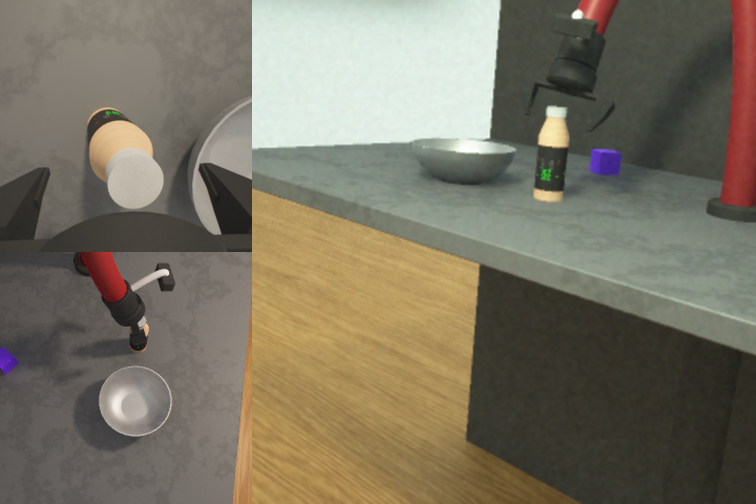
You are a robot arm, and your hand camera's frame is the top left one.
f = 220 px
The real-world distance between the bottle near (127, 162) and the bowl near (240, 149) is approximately 22.5 centimeters.
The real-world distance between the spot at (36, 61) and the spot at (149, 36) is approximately 12.3 centimeters.
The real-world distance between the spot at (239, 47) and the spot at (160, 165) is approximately 16.6 centimeters.
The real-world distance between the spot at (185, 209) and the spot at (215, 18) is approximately 23.5 centimeters.
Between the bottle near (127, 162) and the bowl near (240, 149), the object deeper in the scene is the bowl.
